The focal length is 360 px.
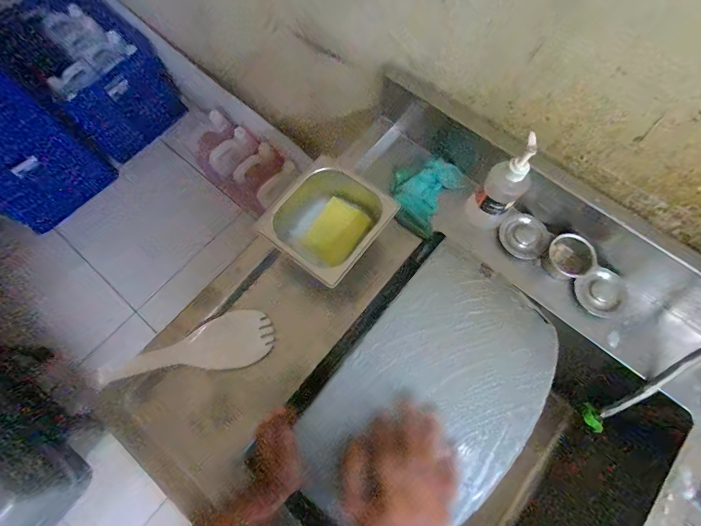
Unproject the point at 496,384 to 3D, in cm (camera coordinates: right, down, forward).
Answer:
(16.7, 13.9, 41.4)

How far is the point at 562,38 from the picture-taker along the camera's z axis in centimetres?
47.5

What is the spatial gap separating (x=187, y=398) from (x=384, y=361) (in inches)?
13.49

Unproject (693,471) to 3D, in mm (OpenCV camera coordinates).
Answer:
(495, 301, 521)

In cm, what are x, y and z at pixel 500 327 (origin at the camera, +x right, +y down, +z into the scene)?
(18.6, 8.0, 44.8)

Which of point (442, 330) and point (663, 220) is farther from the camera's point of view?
point (663, 220)

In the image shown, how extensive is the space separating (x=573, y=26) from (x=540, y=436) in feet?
2.545

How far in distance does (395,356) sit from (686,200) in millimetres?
474

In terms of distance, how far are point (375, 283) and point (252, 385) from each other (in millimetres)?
261

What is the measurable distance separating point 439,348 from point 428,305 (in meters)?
0.053

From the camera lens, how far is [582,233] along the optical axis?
618 mm

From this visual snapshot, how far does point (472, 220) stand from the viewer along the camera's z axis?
25.89 inches

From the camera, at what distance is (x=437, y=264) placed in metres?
0.472

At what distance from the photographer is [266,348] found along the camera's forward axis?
59.1cm

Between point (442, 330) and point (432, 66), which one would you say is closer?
point (442, 330)

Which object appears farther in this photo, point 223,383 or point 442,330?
point 223,383

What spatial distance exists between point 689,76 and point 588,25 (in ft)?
0.422

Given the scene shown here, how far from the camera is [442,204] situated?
2.193 ft

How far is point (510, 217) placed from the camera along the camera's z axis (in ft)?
2.122

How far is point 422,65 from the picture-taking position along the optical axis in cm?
62.4

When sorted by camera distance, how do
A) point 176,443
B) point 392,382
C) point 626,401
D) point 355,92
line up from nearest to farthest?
point 392,382
point 176,443
point 626,401
point 355,92

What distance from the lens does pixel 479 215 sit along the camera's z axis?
0.654 meters

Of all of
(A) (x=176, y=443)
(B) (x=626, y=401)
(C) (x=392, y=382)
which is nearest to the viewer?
(C) (x=392, y=382)
